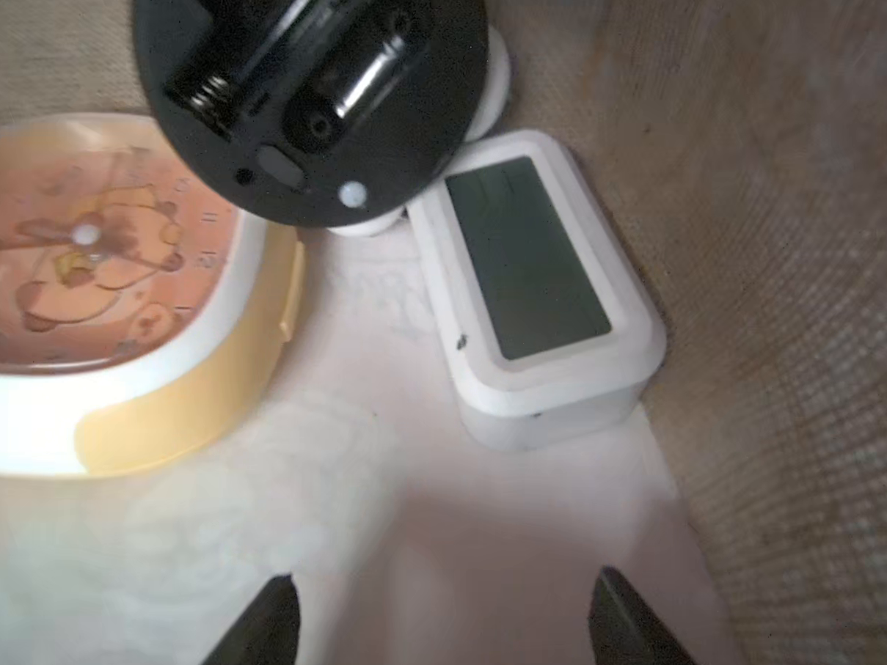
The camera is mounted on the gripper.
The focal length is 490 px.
(1) Which is nearer the right edge of the frame, the dial clock seen at (x=70, y=294) or the digital clock seen at (x=533, y=284)?
Solution: the digital clock
(2) To tow the dial clock seen at (x=70, y=294) over to the digital clock seen at (x=533, y=284), which way should the robot drag it, left or right?
Solution: right
